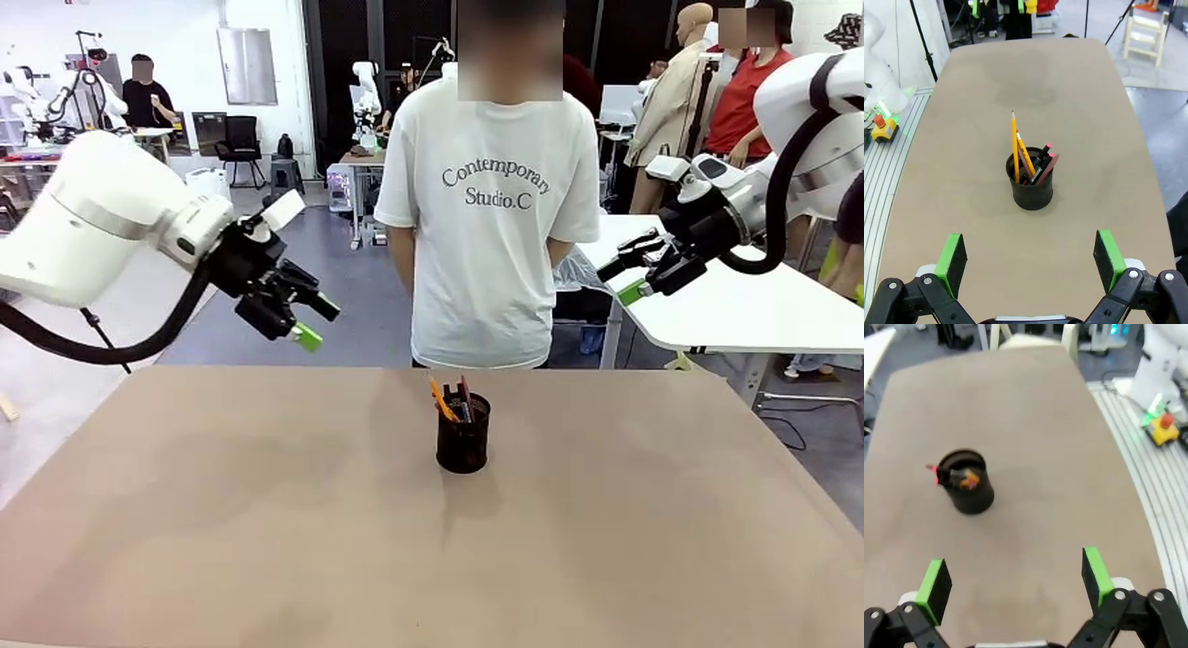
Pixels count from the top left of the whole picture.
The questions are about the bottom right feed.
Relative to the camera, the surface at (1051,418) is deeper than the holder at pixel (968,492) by 19.1 centimeters.
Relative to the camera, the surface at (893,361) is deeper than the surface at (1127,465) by 175.1 centimeters.
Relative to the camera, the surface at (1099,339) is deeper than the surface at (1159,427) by 166.2 centimeters.
